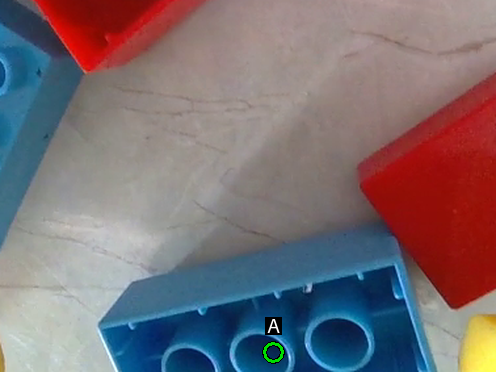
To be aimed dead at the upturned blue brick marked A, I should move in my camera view down.
